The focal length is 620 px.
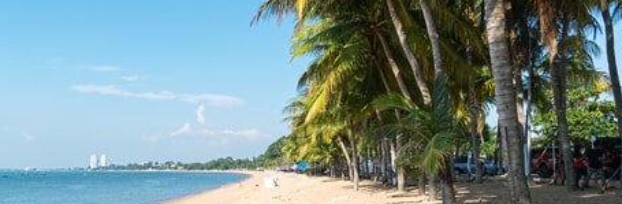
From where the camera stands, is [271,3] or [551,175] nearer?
[271,3]

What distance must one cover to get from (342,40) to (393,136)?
19.4 ft

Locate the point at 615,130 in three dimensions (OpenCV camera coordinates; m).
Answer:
(12.68, 1.27, 28.47)

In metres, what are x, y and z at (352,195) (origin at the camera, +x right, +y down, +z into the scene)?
(1.36, 3.24, 21.90)

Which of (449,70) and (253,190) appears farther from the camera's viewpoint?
(253,190)

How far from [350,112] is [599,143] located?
25.8 feet

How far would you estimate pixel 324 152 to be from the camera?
50.6 meters

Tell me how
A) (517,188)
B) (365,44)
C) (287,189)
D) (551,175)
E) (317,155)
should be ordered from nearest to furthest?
(517,188) < (365,44) < (551,175) < (287,189) < (317,155)

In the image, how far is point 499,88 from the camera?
7772 mm

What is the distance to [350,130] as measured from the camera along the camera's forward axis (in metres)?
29.4

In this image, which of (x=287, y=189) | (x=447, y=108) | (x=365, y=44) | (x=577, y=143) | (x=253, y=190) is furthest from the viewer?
(x=253, y=190)

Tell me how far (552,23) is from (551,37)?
0.36 meters

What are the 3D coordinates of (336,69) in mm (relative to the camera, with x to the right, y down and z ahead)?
(657, -889, 17457)

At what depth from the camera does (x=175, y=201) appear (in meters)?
40.4

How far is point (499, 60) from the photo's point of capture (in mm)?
7767

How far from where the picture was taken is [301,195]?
91.3 ft

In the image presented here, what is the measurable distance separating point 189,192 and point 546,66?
40130mm

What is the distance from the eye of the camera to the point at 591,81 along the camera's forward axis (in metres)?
29.3

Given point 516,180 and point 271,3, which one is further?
point 271,3

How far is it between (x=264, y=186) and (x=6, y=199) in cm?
1997

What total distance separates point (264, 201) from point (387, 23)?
1186 centimetres

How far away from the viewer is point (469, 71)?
15.7 metres

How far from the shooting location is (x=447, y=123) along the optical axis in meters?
9.91
